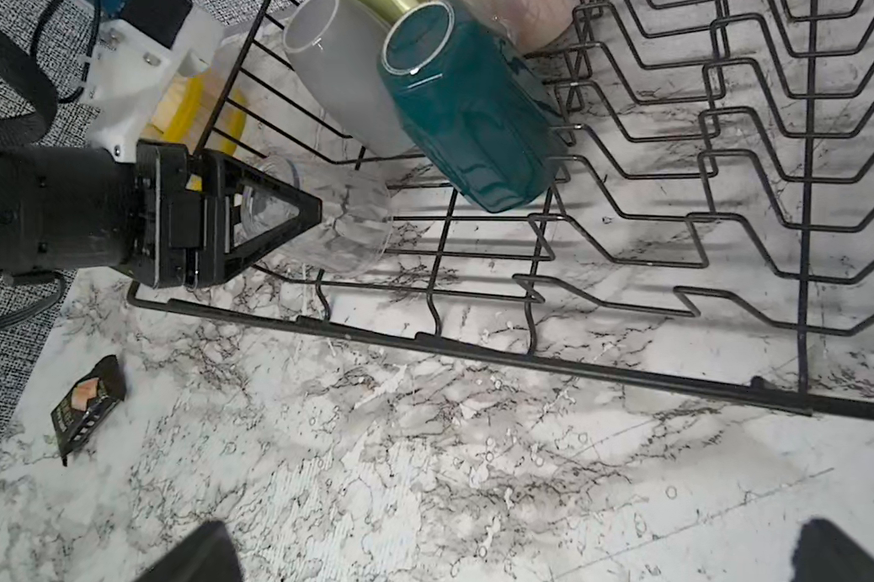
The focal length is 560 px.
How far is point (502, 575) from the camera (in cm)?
31.3
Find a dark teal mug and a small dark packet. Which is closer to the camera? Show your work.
Dark teal mug: pixel (476, 109), depth ≈ 29.0 cm
Small dark packet: pixel (93, 396), depth ≈ 53.1 cm
Comparison: 29.0 < 53.1
Closer to the camera: dark teal mug
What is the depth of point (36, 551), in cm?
51.1
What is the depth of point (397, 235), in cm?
46.1
